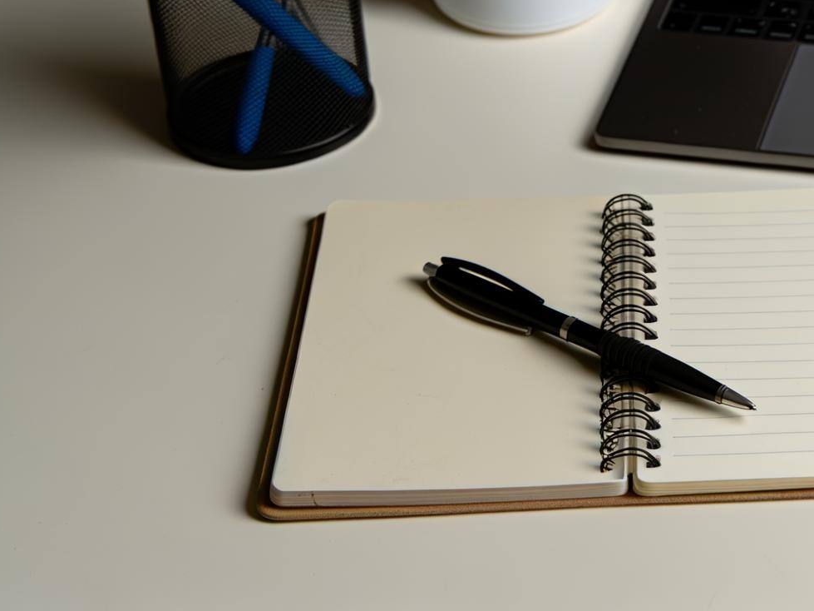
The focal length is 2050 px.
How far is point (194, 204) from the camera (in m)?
0.86
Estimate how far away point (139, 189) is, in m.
0.87
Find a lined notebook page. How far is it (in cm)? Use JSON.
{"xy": [796, 343], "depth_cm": 78.1}
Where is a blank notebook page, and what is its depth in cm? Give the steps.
Position in the image: (441, 362)
Edge pixels: (277, 502), (602, 201)
Apparent size = √((602 − 277)² + (502 − 201)²) = 443 px
Physical size ≈ 16.7 cm
Depth = focal length × physical size ÷ apparent size = 2050 × 16.7 ÷ 443 = 77.3 cm
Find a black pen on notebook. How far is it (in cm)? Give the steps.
Position in the image: (545, 319)
Edge pixels: (423, 268), (753, 405)
Apparent size = √((753 − 423)² + (405 − 268)²) = 357 px
Physical size ≈ 13.7 cm
Depth = focal length × physical size ÷ apparent size = 2050 × 13.7 ÷ 357 = 78.7 cm
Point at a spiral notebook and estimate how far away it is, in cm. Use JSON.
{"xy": [574, 417], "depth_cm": 75.7}
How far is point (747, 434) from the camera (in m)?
0.75
